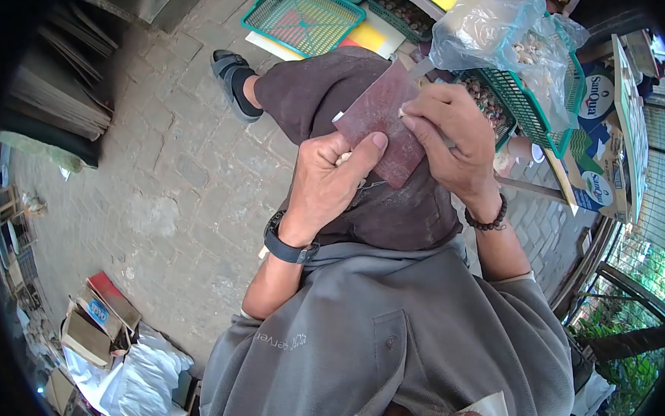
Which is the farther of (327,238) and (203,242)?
(203,242)

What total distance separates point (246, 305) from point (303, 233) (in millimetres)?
169

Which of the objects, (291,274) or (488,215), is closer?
(488,215)

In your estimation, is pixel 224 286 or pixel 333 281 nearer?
pixel 333 281

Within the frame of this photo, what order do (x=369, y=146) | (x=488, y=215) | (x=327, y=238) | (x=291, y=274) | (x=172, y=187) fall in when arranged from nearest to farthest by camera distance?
1. (x=369, y=146)
2. (x=488, y=215)
3. (x=291, y=274)
4. (x=327, y=238)
5. (x=172, y=187)

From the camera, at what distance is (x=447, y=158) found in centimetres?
19.7

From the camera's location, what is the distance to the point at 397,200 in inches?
10.81

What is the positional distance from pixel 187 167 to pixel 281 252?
0.823m

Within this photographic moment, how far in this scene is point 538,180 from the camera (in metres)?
0.983

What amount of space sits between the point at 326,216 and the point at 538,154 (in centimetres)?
84.4

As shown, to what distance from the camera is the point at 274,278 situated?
10.76 inches

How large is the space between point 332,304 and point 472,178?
0.203 m

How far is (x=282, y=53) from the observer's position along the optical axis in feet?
1.773

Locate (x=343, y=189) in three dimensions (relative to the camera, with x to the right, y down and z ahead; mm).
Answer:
(10, -17, 207)

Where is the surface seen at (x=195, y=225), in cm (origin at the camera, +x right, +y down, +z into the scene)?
(-59.4, 7.3, 88.3)

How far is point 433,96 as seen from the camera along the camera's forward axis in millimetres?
178

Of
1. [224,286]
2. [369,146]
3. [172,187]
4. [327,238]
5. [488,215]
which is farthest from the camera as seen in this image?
[224,286]

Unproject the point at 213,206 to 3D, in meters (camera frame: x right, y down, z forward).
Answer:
(-0.490, -0.007, 0.867)

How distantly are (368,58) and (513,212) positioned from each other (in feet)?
4.164

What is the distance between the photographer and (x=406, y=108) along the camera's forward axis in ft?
0.620

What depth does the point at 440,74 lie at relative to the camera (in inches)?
24.52

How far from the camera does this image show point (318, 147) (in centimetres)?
20.6

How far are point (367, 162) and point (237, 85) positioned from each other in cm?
50.3
